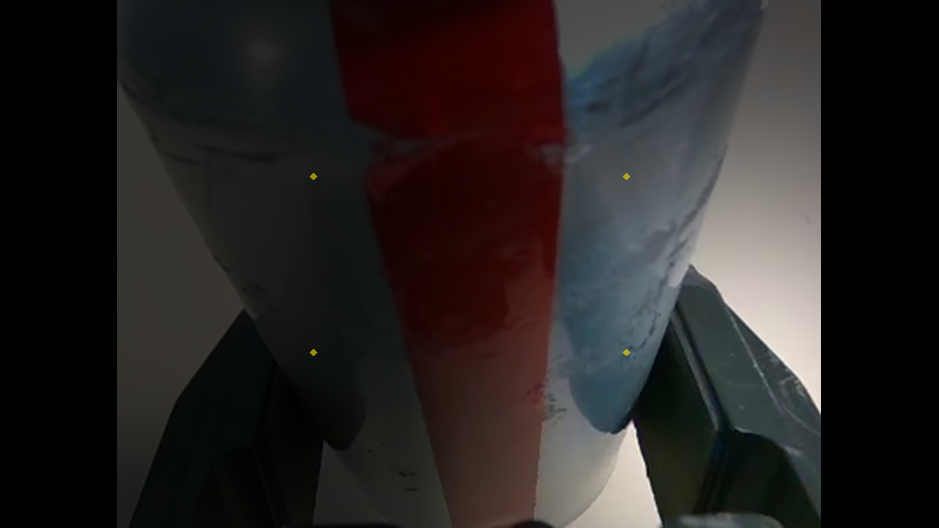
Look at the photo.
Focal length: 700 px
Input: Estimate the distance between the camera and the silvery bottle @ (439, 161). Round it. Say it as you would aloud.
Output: Five centimetres.
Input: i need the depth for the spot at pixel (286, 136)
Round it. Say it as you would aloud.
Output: Five centimetres.
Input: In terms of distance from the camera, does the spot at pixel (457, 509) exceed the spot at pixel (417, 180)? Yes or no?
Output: Yes.
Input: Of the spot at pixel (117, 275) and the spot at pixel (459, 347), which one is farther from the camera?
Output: The spot at pixel (117, 275).
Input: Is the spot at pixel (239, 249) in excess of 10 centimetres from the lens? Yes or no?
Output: No.
